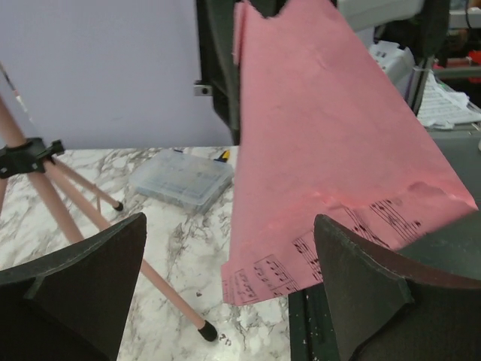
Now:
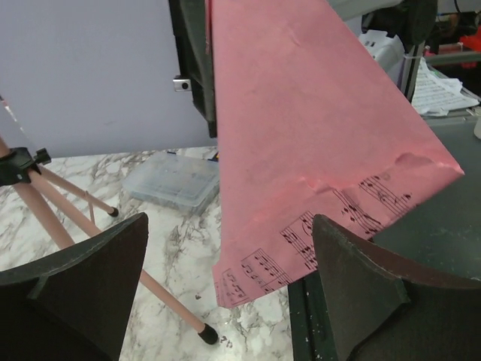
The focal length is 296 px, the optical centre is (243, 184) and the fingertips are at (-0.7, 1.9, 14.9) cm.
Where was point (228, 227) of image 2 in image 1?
[243, 230]
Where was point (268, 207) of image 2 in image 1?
[283, 216]
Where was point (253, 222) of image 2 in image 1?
[268, 229]
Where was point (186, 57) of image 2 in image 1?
[208, 65]
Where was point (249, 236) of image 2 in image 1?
[263, 241]
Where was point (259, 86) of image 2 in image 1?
[284, 102]
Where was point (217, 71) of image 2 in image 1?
[246, 85]
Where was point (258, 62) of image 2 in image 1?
[285, 80]
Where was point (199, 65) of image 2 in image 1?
[225, 76]
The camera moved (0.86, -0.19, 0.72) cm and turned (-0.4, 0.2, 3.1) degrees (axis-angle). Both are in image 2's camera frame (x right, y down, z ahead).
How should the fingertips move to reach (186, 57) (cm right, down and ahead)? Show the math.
In image 1: (208, 65)
Lens distortion: too large to triangulate
Estimated depth ≈ 23.5 cm
Right of the camera = (x − centre x) × depth / focal length = (186 − 243) × 23.5 / 296 = -4.5 cm
Down from the camera = (y − centre y) × depth / focal length = (57 − 184) × 23.5 / 296 = -10.1 cm
From the fingertips = (right, down, depth) − fingertips = (-4.5, -10.1, 23.5) − (-0.7, 1.9, 14.9) = (-3.8, -12.0, 8.6) cm
If I closed now, would that point be between the fingertips? no
